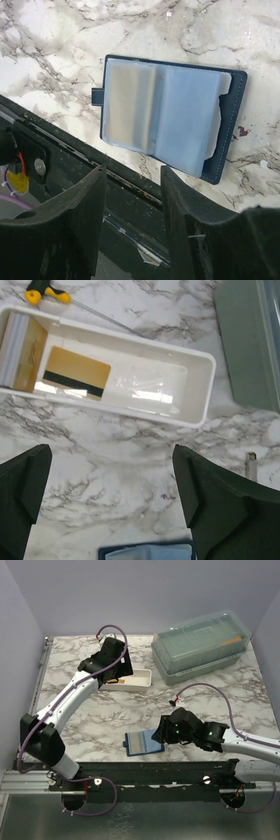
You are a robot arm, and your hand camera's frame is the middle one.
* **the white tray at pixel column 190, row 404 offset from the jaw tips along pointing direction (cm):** 15.3
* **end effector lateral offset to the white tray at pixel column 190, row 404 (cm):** right: 10.6
